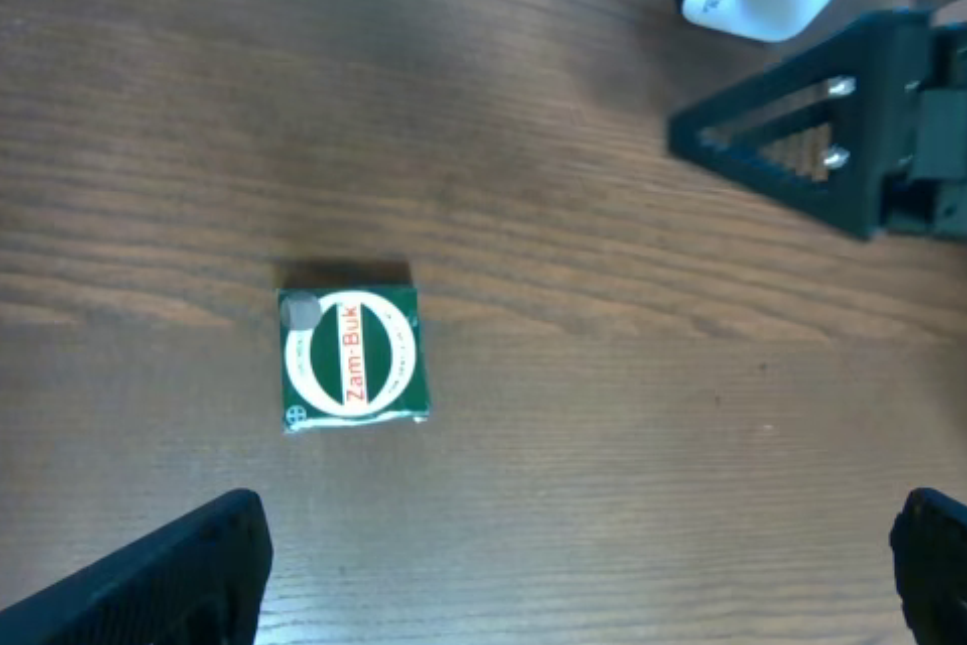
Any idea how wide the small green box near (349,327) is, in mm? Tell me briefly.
The width of the small green box near (349,327) is 60 millimeters.
